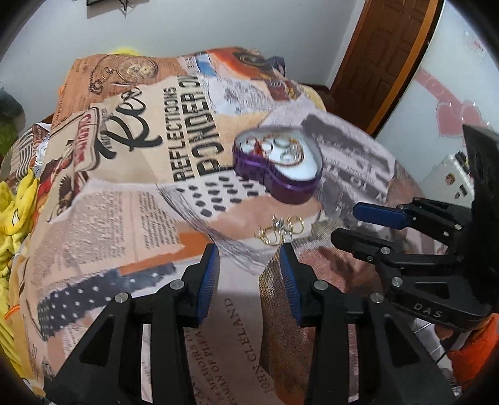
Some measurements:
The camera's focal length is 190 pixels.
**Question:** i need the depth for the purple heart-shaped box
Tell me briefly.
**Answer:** Roughly 0.190 m.

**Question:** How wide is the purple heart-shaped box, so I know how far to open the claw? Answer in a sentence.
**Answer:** I'd say 0.095 m.

